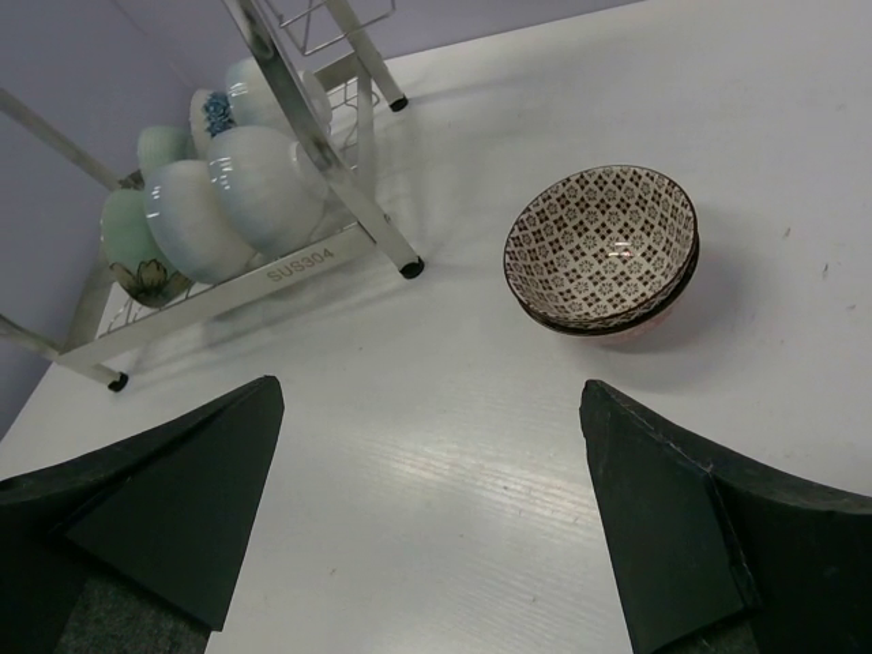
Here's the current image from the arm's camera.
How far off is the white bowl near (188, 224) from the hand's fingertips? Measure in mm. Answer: Roughly 396 millimeters.
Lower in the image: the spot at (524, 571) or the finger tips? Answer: The spot at (524, 571) is lower in the image.
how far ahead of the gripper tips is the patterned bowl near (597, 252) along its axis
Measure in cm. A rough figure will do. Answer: 20 centimeters ahead.
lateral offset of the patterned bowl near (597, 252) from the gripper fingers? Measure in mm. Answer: Approximately 109 millimeters to the right.
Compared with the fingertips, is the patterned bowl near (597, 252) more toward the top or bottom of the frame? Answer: The patterned bowl near (597, 252) is nearer the top of the frame than the fingertips.
